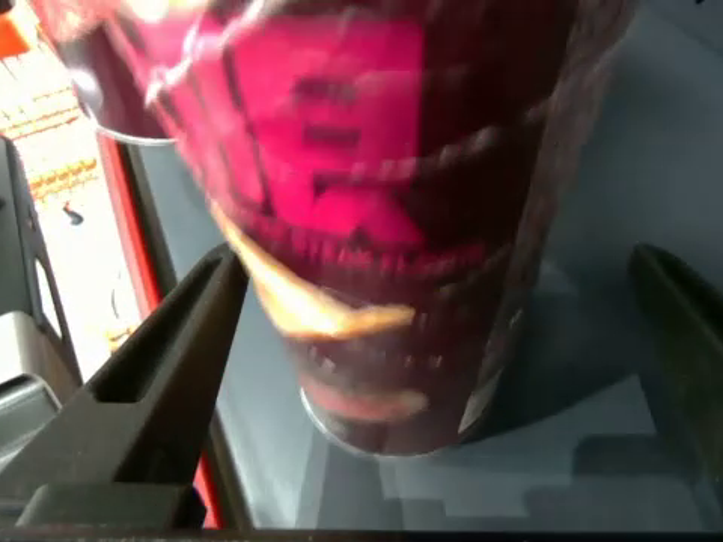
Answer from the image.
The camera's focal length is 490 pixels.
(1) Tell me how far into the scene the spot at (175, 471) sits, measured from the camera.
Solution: 3.3 in
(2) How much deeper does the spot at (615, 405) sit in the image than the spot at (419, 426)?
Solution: 1.2 in
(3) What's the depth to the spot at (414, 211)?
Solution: 2.6 in
